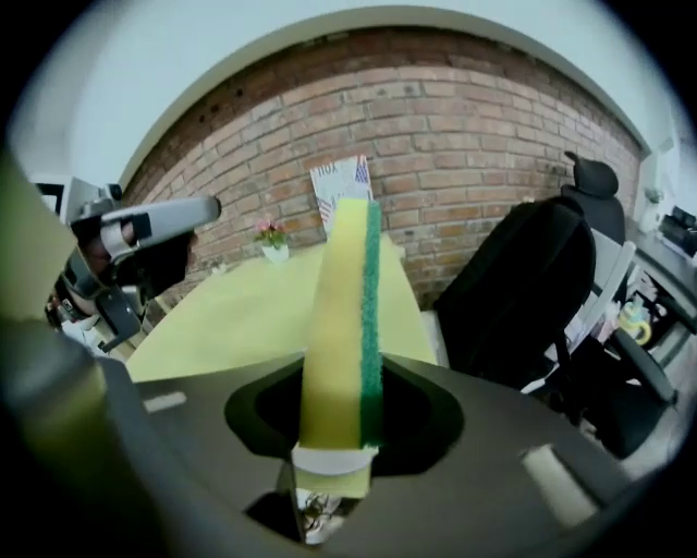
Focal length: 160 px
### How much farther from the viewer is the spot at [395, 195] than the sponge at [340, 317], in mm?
about 415mm

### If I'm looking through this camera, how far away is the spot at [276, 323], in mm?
about 290mm

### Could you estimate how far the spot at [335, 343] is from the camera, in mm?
about 82mm

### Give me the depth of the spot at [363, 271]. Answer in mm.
about 100mm

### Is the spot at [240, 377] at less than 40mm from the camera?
no

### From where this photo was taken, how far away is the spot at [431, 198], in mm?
about 496mm

